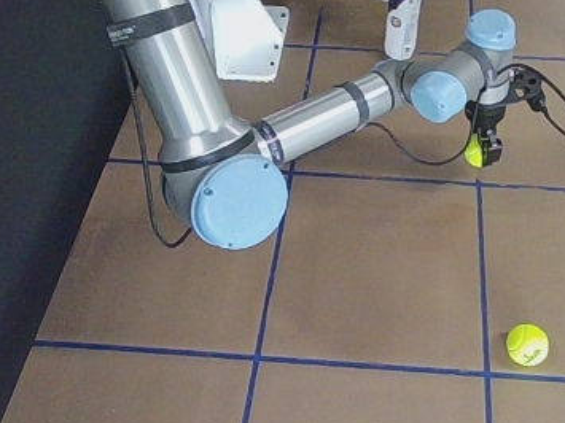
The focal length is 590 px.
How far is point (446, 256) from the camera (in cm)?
114.4
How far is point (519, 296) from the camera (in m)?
1.093
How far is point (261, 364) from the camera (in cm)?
101.8
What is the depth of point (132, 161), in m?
1.270
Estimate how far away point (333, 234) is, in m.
1.166
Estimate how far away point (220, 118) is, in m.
0.671
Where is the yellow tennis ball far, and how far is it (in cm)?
(527, 345), 97.8 cm
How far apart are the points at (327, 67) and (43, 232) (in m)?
0.731
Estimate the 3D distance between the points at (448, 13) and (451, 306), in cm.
84.5
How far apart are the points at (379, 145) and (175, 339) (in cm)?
57.9
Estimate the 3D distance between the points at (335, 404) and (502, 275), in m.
0.392
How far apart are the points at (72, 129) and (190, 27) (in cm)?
79.1
